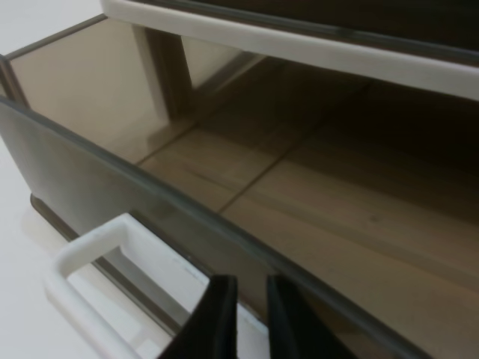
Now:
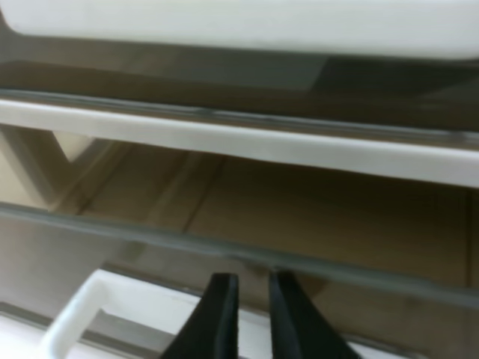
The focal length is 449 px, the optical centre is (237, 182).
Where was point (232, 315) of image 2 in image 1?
on the gripper
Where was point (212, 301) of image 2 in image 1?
on the gripper
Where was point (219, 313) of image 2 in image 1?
on the gripper
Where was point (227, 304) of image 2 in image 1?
on the gripper
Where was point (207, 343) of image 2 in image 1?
on the gripper
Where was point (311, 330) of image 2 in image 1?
on the gripper
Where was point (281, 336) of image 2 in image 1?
on the gripper
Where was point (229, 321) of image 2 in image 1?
on the gripper
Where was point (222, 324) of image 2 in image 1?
on the gripper
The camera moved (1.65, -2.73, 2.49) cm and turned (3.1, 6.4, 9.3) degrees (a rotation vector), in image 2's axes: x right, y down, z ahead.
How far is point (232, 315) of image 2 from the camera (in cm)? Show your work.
Match in image 1: it moves with the camera, so can't triangulate
Depth: about 10.2 cm
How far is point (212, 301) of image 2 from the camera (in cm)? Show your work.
Match in image 1: it moves with the camera, so can't triangulate
Depth: about 9.9 cm
